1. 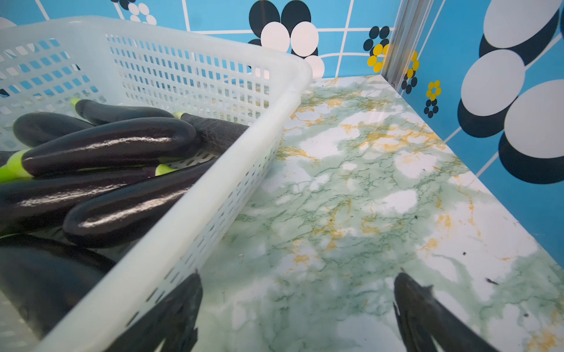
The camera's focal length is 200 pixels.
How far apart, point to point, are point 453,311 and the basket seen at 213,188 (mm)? 194
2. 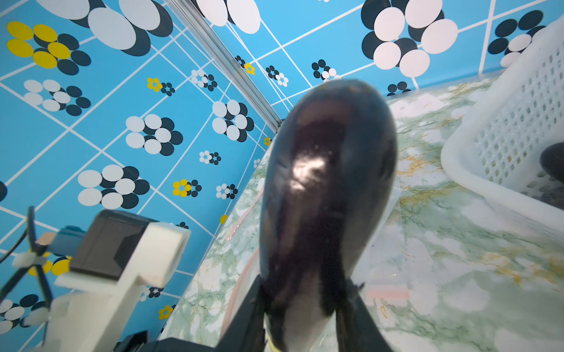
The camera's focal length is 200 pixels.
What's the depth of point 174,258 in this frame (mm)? 112
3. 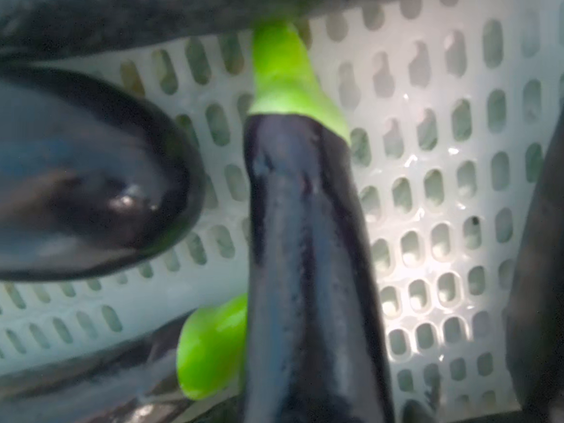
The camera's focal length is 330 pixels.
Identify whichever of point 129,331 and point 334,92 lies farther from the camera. point 129,331
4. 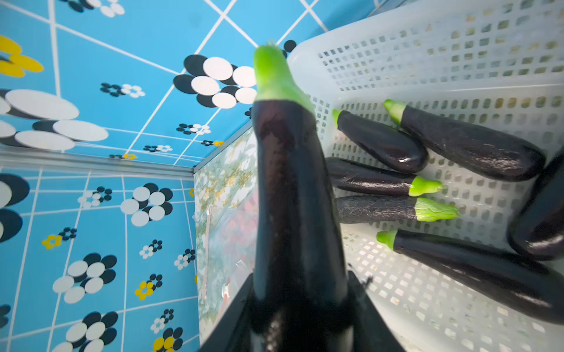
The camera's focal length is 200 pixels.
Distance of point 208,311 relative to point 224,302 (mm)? 95
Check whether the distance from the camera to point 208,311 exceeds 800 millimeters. nope
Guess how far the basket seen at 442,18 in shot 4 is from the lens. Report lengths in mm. 177
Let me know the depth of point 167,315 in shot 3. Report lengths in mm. 119
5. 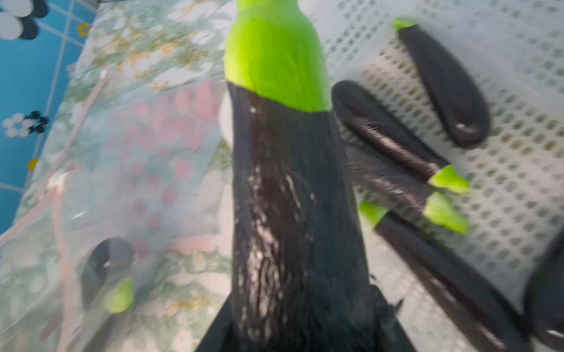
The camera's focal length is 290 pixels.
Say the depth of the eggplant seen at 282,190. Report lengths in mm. 71
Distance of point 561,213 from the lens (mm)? 244
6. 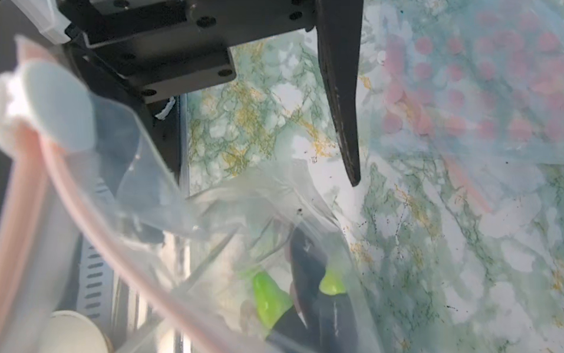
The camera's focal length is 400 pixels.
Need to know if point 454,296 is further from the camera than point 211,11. yep
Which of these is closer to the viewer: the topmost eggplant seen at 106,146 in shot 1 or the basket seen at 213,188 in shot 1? basket
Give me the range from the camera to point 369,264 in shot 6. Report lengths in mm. 425
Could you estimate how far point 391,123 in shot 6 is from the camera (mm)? 490
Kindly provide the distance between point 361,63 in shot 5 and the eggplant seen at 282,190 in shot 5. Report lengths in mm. 308
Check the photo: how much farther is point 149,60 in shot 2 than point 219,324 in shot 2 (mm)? 119
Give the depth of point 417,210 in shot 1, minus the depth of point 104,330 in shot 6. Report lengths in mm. -248
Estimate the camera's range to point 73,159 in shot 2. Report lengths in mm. 396
